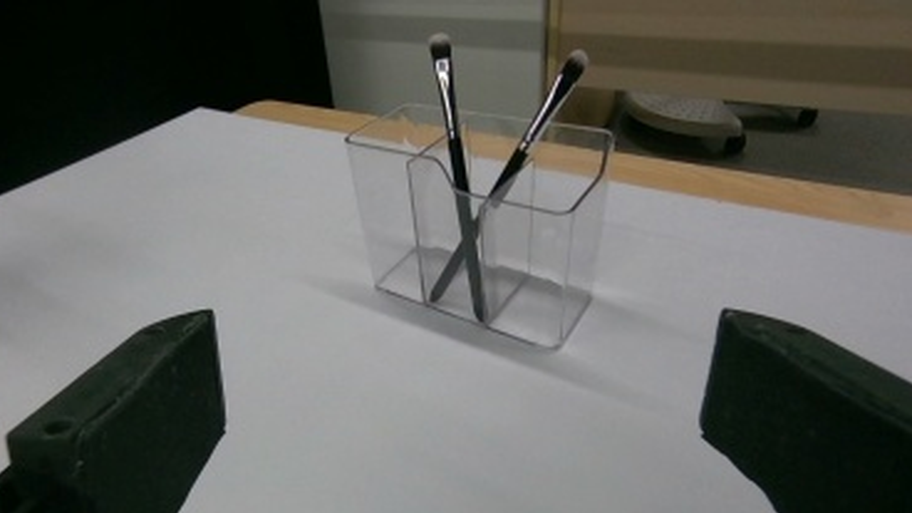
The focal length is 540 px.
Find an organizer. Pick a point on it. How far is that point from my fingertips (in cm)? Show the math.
Where the fingertips would meet: pixel (454, 328), depth ≈ 11.2 cm
Organizer: pixel (539, 224), depth ≈ 24.3 cm
Forward = object depth - fingertip depth = 24.3 - 11.2 = 13.1 cm
Right of the fingertips ≈ 4.8 cm
Down from the fingertips ≈ -3.9 cm
Total distance = sqrt(forward^2 + right^2 + down^2) = sqrt(13.1^2 + 4.8^2 + (-3.9)^2) = 14.5 cm
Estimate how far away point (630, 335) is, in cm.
29.1
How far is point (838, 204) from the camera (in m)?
0.397
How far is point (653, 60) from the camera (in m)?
1.319
